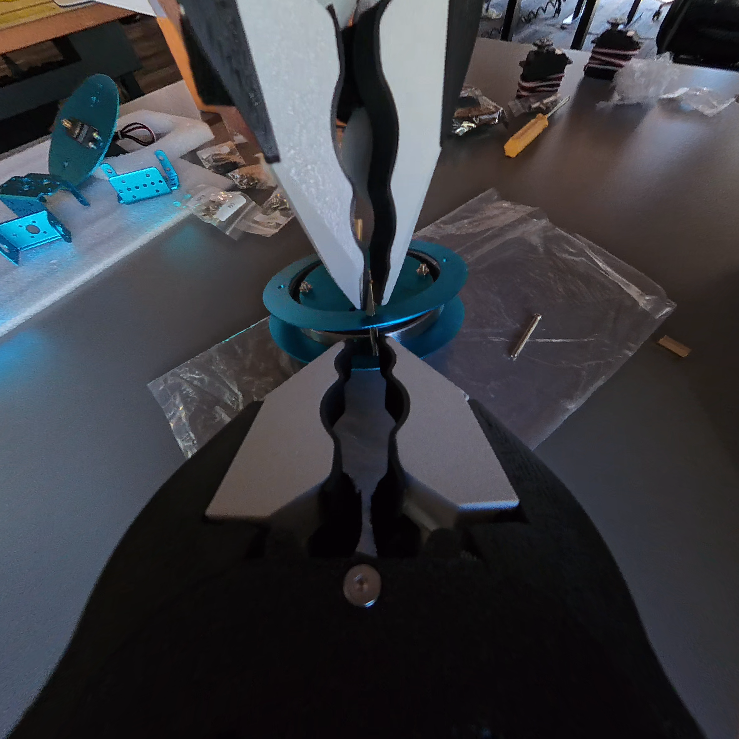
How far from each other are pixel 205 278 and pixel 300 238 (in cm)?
8.4

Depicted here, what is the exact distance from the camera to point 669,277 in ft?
0.724

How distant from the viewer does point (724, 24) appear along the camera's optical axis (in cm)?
126.9

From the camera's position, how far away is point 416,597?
4.8 cm

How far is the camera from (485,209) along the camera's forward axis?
269 millimetres

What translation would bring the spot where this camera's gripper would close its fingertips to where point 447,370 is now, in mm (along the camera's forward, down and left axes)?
(39, 15, -48)

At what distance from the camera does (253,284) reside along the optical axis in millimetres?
240

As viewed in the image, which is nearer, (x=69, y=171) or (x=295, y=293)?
(x=295, y=293)

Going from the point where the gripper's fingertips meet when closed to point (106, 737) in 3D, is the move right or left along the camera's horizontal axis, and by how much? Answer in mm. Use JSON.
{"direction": "left", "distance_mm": 31}

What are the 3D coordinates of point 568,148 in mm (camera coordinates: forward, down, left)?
(315, -225, -202)

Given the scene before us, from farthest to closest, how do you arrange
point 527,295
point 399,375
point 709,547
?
point 527,295 → point 709,547 → point 399,375

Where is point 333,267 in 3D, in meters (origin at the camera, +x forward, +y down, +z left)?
(0.126, -0.041, 0.014)

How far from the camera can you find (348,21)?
10.5 cm

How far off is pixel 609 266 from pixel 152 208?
0.394 metres

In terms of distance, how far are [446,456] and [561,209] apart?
28.7 centimetres

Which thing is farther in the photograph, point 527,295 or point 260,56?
point 527,295

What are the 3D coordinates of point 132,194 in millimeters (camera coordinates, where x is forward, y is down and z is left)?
(291, -164, 222)

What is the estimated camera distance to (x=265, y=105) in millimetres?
90

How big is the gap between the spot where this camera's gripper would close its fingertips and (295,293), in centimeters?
5.8

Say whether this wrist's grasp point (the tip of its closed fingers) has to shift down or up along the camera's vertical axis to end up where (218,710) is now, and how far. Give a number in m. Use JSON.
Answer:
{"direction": "down", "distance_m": 0.056}

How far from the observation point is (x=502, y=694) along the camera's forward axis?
0.130 ft

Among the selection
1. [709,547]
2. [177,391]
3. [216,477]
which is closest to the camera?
[216,477]

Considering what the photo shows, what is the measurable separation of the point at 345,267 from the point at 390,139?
0.151ft

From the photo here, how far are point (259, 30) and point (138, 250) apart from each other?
0.834 ft

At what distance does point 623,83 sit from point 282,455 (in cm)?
52.1

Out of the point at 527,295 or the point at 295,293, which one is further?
the point at 527,295

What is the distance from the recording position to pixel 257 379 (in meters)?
0.196
